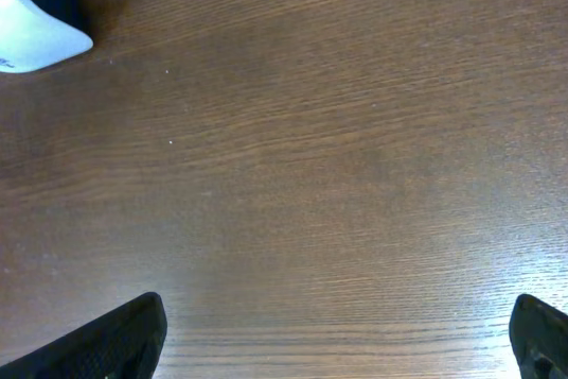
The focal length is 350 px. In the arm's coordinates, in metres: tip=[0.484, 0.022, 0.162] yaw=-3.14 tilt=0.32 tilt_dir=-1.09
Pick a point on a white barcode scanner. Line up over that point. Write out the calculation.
White barcode scanner: pixel (43, 37)
Going straight down, the gripper lands at: (368, 201)
Offset right in the picture: about -0.229 m
Offset up in the picture: about 0.115 m
Picture right, in the arm's axes = (cos(yaw), sin(yaw)) = (cos(-3.14), sin(-3.14)) = (-1.000, -0.002)
Picture up, in the arm's axes = (-sin(yaw), cos(yaw)) = (0.002, -1.000)
Move = offset right * picture right + offset up * picture up = -0.229 * (-1.000, -0.002) + 0.115 * (0.002, -1.000) = (0.229, -0.115) m
New position = tip + move = (0.484, 0.022) + (0.229, -0.115) = (0.713, -0.093) m
Length of the move = sqrt(0.229^2 + (-0.115)^2) = 0.256 m
Lined up before moving (within 0.02 m)? 0.256 >= 0.02, so no
